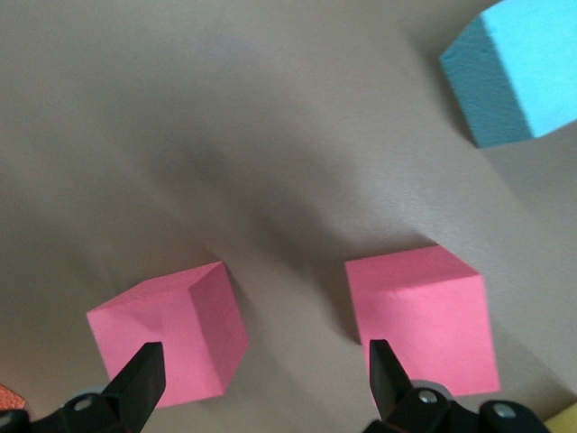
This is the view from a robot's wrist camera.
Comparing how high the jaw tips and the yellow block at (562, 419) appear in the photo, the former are higher.
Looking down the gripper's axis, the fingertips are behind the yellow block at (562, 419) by 1.6 inches.
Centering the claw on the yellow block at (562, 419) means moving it 7.1 inches to the right and 2.8 inches down.
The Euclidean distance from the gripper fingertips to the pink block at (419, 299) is 2.9 inches.
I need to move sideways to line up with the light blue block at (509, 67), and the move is 4.1 inches to the right.
